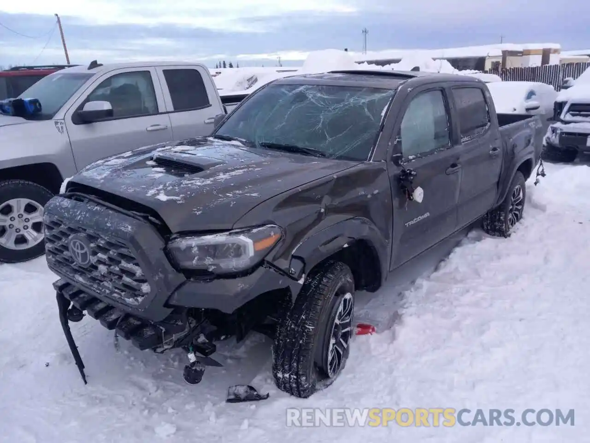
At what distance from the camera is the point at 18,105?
5.18 metres

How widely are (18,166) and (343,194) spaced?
141 inches

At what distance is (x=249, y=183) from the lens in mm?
2811

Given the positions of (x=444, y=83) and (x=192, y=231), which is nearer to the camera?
(x=192, y=231)

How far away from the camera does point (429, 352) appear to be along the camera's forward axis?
134 inches

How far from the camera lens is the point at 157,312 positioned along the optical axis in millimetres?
2482

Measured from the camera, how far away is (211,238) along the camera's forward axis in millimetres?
2467

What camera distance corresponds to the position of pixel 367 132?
3479mm

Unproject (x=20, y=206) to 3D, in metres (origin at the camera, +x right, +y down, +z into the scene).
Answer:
(-2.69, -0.15, 4.83)

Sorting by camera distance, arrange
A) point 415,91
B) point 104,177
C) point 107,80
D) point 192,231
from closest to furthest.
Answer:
point 192,231, point 104,177, point 415,91, point 107,80

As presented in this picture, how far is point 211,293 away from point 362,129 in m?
1.74

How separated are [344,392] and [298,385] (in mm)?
349

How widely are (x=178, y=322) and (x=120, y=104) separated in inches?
156

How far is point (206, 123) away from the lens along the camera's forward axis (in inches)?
251

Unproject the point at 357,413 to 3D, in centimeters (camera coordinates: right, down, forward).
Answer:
(37, 113, 290)

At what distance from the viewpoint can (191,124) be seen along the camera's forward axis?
6.23 metres

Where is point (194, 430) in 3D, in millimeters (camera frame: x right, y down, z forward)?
(-570, 1185, 2795)

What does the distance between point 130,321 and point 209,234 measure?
2.24ft

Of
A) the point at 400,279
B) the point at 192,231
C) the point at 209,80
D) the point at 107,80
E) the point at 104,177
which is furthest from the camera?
the point at 209,80

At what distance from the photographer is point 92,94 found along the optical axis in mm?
5414

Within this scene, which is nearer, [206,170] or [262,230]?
[262,230]

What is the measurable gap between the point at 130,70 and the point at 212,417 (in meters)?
4.34
